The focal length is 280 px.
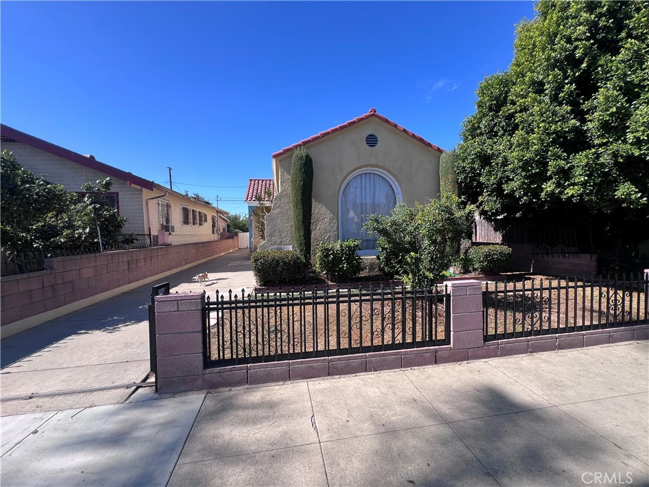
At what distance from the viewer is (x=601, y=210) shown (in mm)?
7152

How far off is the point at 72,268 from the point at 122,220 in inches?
108

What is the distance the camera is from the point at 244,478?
6.70ft

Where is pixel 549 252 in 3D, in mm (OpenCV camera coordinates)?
(7299, 278, 9141)

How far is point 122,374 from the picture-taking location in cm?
360

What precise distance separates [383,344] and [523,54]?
9.47 m

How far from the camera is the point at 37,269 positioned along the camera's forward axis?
566cm

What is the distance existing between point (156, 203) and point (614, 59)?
47.9ft

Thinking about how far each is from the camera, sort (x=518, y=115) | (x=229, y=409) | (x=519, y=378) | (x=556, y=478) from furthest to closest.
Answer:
1. (x=518, y=115)
2. (x=519, y=378)
3. (x=229, y=409)
4. (x=556, y=478)

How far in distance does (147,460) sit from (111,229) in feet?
26.5

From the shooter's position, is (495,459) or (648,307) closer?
(495,459)

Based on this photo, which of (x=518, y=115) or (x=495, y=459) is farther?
(x=518, y=115)

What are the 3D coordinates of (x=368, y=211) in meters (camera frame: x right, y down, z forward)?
(1.37, -1.00, 8.77)

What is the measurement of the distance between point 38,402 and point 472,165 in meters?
10.7

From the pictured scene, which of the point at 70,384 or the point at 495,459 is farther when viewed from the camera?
the point at 70,384

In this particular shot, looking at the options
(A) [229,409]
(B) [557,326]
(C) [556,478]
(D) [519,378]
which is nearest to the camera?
(C) [556,478]

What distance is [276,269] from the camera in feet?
23.7

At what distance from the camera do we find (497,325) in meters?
4.22

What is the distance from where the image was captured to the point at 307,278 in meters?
7.77

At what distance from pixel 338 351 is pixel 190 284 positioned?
753cm

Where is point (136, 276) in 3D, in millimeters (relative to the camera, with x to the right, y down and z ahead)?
(-6157, 1090, 9219)

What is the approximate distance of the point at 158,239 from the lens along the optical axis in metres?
11.7

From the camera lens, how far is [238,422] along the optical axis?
2.63 m
